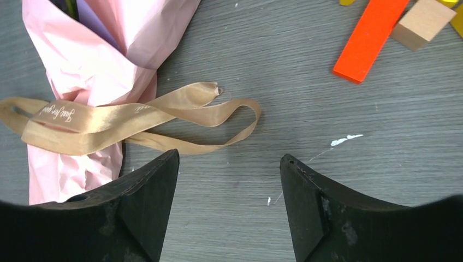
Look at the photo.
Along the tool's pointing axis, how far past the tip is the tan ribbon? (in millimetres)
Approx. 56 mm
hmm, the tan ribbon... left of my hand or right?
Left
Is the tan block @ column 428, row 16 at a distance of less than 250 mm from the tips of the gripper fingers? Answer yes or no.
Yes
